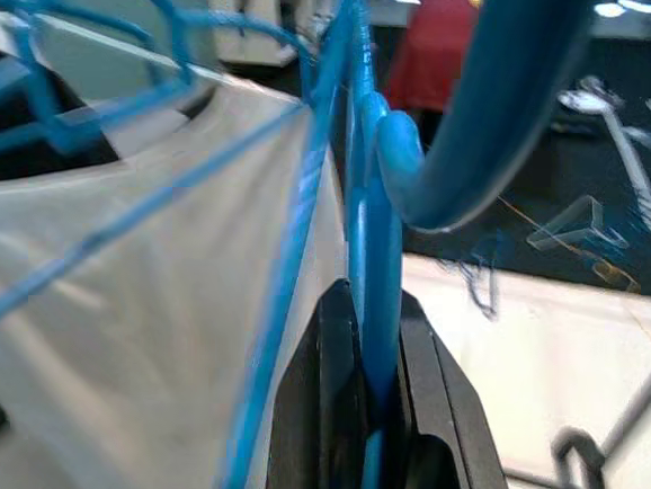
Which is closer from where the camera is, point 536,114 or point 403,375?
point 536,114

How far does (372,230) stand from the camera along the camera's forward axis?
7.1cm

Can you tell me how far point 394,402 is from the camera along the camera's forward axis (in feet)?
0.240

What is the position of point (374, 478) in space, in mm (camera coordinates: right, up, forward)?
(8, -36, 71)

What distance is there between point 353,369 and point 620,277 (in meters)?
1.202

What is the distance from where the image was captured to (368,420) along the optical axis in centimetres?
7.3

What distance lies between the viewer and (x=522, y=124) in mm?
53

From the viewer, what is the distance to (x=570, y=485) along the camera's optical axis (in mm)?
776

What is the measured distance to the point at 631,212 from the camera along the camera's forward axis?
121.8 cm

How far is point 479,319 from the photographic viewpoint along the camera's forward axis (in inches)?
40.05

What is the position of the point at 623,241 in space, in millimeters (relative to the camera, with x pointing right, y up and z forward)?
(740, 7, 1142)

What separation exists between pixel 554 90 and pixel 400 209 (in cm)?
2.3

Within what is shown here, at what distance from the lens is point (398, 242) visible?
0.235ft

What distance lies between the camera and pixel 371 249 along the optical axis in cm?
7.2

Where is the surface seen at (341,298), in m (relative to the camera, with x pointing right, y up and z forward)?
(0.003, -0.010, 0.086)

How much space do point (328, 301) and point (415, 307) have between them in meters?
0.017

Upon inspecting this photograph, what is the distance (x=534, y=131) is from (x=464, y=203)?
0.038 feet
